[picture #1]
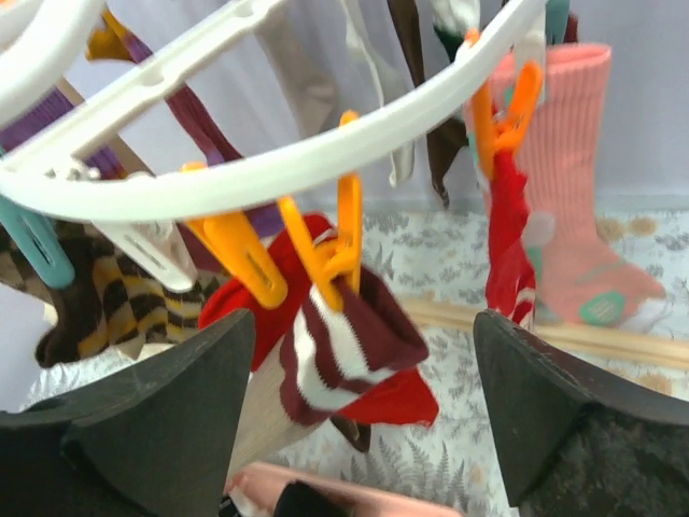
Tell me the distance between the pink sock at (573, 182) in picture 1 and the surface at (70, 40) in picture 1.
Close to 31.5 centimetres.
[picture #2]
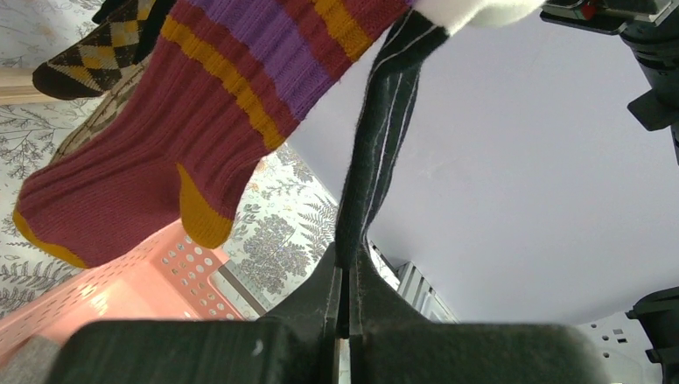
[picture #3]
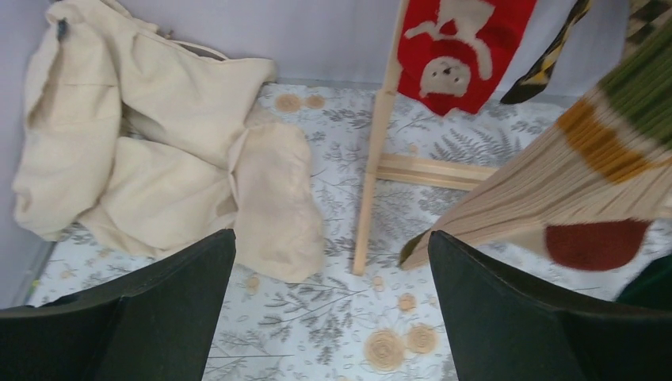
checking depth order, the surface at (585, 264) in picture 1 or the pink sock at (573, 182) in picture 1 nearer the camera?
Should be the pink sock at (573, 182) in picture 1.
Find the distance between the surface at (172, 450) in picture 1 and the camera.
It's about 9.0 centimetres away.
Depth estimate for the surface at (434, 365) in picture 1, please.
Depth: 54.4 centimetres.
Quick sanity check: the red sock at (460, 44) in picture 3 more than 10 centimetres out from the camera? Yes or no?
yes
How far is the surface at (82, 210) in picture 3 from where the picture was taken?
The camera is 37.0 centimetres from the surface at (82, 210) in picture 3.
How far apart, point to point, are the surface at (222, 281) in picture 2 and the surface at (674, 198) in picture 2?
Best guess: 68.9 centimetres.
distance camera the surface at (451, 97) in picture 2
It's 64.2 centimetres away.
